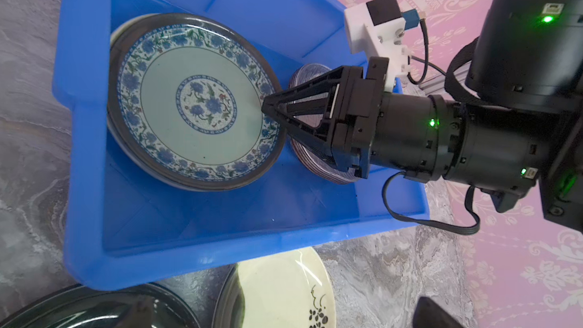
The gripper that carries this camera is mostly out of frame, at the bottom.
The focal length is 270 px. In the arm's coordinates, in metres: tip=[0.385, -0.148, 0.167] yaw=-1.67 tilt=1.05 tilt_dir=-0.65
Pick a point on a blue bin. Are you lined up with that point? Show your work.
Blue bin: pixel (145, 230)
Spot straight below the gripper: (153, 290)
Offset right in the picture ≈ -0.008 m
Offset up in the picture ≈ 0.039 m
Picture right, in the arm's axes = (cos(yaw), sin(yaw)) = (cos(-1.67), sin(-1.67)) = (-0.099, -0.995)
Picture up, in the arm's axes = (-sin(yaw), cos(yaw)) = (0.995, -0.099)
Move = offset right × picture right + offset up × picture up = -0.008 × (-0.099, -0.995) + 0.039 × (0.995, -0.099) = (0.040, 0.004) m
New position = tip + move = (0.385, -0.148) + (0.040, 0.004) = (0.425, -0.144) m
Length of the move = √(0.040² + 0.004²) = 0.040 m
Lined up (within 0.02 m)? 0.040 ≥ 0.02, so no
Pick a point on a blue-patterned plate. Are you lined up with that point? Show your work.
Blue-patterned plate: pixel (193, 80)
Spot straight below the gripper: (153, 290)
Offset right in the picture ≈ 0.006 m
Offset up in the picture ≈ 0.161 m
Picture right, in the arm's axes = (cos(yaw), sin(yaw)) = (cos(-1.67), sin(-1.67)) = (-0.099, -0.995)
Picture up, in the arm's axes = (-sin(yaw), cos(yaw)) = (0.995, -0.099)
Move = offset right × picture right + offset up × picture up = 0.006 × (-0.099, -0.995) + 0.161 × (0.995, -0.099) = (0.160, -0.022) m
New position = tip + move = (0.385, -0.148) + (0.160, -0.022) = (0.545, -0.170) m
Length of the move = √(0.160² + (-0.022)²) = 0.162 m
Lined up (within 0.02 m)? 0.162 ≥ 0.02, so no
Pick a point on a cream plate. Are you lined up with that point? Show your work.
Cream plate: pixel (274, 327)
Spot straight below the gripper: (153, 290)
Offset right in the picture ≈ 0.125 m
Offset up in the picture ≈ -0.038 m
Picture right, in the arm's axes = (cos(yaw), sin(yaw)) = (cos(-1.67), sin(-1.67)) = (-0.099, -0.995)
Picture up, in the arm's axes = (-sin(yaw), cos(yaw)) = (0.995, -0.099)
Move = offset right × picture right + offset up × picture up = 0.125 × (-0.099, -0.995) + (-0.038) × (0.995, -0.099) = (-0.050, -0.121) m
New position = tip + move = (0.385, -0.148) + (-0.050, -0.121) = (0.335, -0.269) m
Length of the move = √((-0.050)² + (-0.121)²) = 0.131 m
Lined up (within 0.02 m)? 0.131 ≥ 0.02, so no
